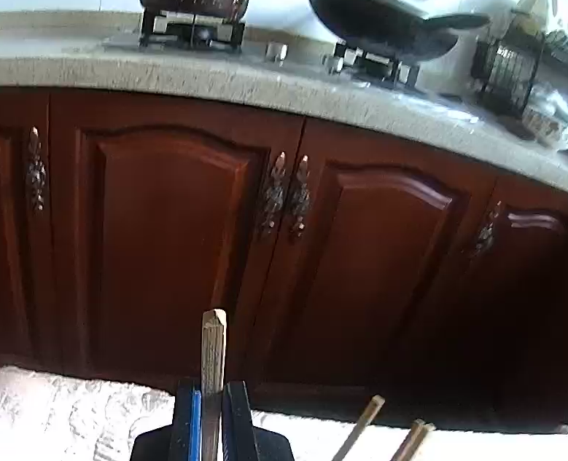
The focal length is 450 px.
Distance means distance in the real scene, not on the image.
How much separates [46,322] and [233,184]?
481 millimetres

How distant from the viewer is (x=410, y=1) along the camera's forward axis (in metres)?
1.141

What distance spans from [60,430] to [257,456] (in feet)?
1.068

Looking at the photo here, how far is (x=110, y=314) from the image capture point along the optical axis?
0.829 metres

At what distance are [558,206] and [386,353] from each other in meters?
0.523

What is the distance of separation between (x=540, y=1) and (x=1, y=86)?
131.6 cm

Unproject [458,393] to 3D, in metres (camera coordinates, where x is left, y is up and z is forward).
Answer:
(-0.503, -0.431, 1.128)

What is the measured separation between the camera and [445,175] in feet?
2.587

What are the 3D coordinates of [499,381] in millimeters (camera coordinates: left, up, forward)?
(-636, -403, 1138)

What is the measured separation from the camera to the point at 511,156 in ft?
2.515

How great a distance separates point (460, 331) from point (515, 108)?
0.639 metres

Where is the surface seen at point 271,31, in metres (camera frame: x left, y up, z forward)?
(0.016, 0.541, 1.139)

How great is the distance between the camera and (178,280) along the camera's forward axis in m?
0.816

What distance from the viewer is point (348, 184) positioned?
2.519 feet

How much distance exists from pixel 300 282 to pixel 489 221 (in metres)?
0.408

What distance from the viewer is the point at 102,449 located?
326mm

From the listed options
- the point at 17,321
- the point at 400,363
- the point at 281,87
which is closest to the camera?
the point at 281,87

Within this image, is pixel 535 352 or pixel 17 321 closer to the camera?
pixel 17 321

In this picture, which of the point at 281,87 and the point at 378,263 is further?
the point at 378,263

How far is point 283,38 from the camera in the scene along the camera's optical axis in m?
1.144

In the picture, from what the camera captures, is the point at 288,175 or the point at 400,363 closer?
the point at 288,175

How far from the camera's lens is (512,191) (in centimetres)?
82.5

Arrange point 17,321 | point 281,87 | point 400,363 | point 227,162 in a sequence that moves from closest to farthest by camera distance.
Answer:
point 281,87, point 227,162, point 17,321, point 400,363
